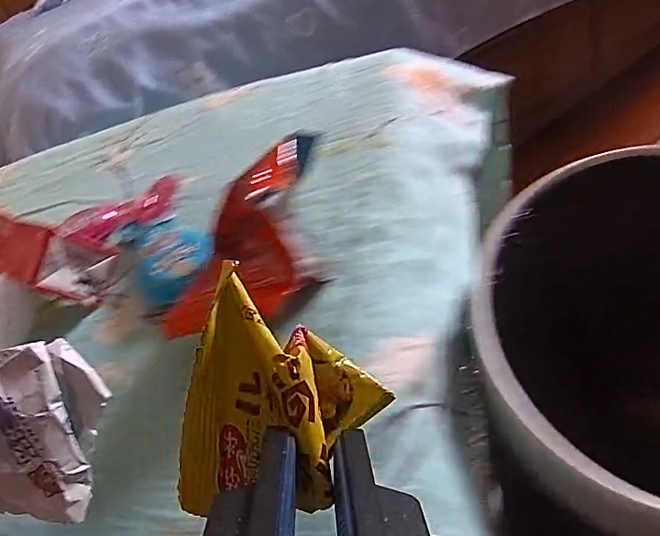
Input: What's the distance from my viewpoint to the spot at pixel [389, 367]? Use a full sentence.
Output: The z-distance from the camera to the spot at pixel [389, 367] is 0.192 meters.
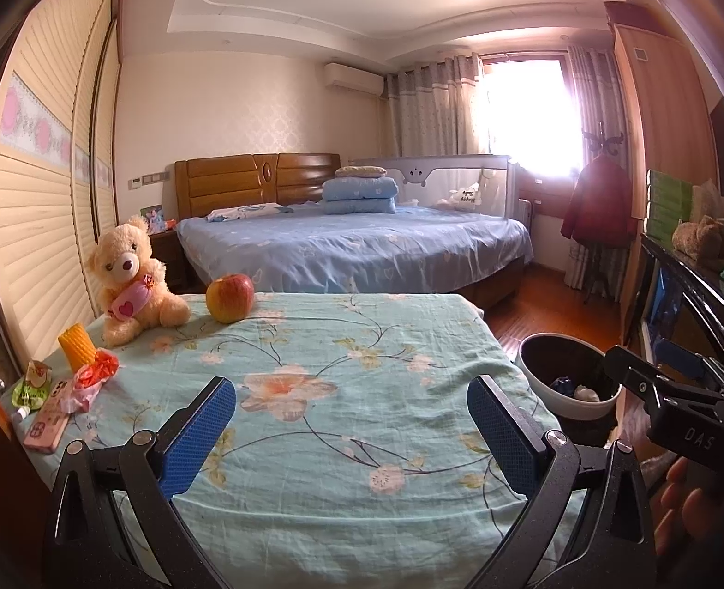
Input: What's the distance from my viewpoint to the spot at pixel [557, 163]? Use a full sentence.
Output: The z-distance from the camera to the spot at pixel [557, 163] is 1.961 meters.
